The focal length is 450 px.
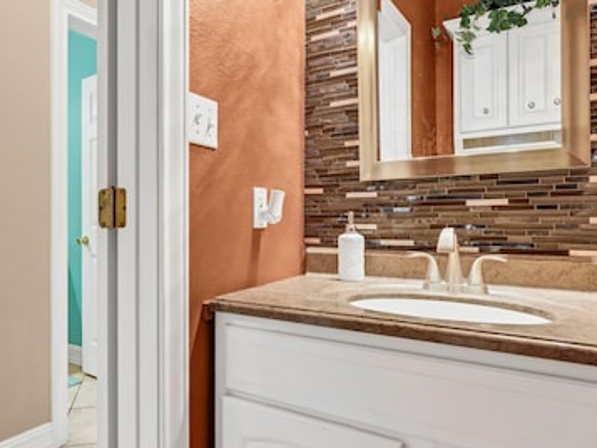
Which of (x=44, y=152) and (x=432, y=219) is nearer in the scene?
(x=432, y=219)

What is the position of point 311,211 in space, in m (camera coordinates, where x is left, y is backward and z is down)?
(-0.03, -1.61, -0.04)

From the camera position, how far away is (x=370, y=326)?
87 cm

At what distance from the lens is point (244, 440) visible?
1003 millimetres

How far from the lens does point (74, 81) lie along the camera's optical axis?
10.1 feet

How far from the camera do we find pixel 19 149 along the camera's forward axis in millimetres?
1782

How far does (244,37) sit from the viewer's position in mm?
1232

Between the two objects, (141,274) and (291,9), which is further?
(291,9)

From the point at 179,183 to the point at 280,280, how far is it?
1.90ft

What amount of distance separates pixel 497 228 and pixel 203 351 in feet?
2.95

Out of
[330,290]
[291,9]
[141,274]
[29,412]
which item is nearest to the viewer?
[141,274]

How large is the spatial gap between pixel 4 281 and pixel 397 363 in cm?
167

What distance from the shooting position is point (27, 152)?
1817 mm

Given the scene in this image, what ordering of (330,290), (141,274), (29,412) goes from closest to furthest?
(141,274) < (330,290) < (29,412)

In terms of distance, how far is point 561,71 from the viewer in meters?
1.32

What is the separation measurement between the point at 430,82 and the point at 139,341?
1155 millimetres

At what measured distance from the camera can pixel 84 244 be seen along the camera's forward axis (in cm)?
264

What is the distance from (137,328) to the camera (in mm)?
909

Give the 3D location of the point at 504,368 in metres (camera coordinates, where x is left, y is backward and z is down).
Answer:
(-0.32, -0.79, 0.24)

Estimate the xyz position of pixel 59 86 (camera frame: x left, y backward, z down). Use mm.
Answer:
(1115, -1926, -641)

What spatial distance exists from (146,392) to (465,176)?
1.07 meters

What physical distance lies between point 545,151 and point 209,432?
1.14 metres
